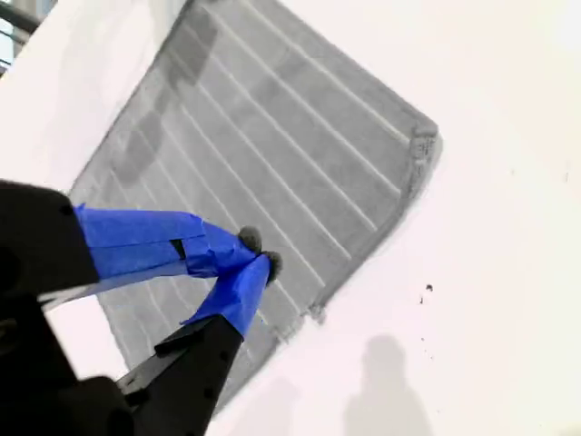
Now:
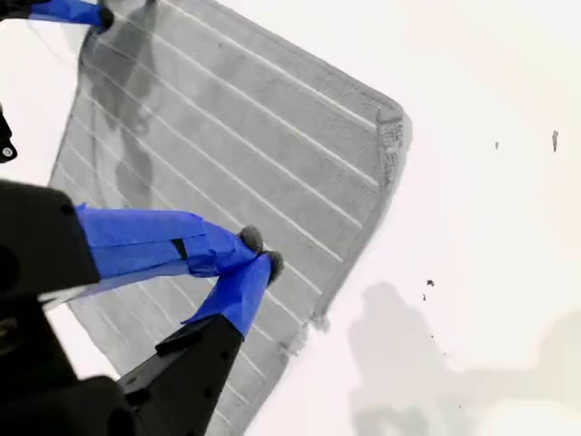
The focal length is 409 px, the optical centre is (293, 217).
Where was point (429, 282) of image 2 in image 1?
[429, 286]
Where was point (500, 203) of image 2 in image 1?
[511, 226]
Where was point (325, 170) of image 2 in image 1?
[354, 172]
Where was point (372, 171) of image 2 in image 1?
[397, 179]
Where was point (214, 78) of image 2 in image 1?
[274, 78]
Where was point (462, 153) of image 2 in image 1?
[484, 175]
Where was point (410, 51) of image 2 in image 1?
[455, 80]
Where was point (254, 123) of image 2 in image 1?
[300, 121]
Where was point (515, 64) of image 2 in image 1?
[547, 104]
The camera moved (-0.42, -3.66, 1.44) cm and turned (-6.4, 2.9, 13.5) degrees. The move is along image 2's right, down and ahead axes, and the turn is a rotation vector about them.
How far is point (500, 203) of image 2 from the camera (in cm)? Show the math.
Match in image 1: (511, 226)
Lens distortion: small
Without the rotation = (511, 226) rotated by (6.4, -2.9, -13.5) degrees = (478, 133)
Shift in y = 133 - 203 = -70 px
Pixels from centre = 133 - 217 = -84 px
Depth = (focal length * move down - pixels from centre * move ahead) / shift = (409 * (-3.66) - (-84) * 1.44) / (-70) = (-1496.94 - (-120.96)) / (-70) = -1375.98 / (-70) = 19.7 cm
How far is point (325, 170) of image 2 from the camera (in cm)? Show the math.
Match in image 1: (354, 172)
Lens distortion: small
Without the rotation = (354, 172) rotated by (6.4, -2.9, -13.5) degrees = (316, 115)
Shift in y = 115 - 170 = -55 px
Pixels from centre = 115 - 217 = -102 px
Depth = (focal length * move down - pixels from centre * move ahead) / shift = (409 * (-3.66) - (-102) * 1.44) / (-55) = (-1496.94 - (-146.88)) / (-55) = -1350.06 / (-55) = 24.5 cm
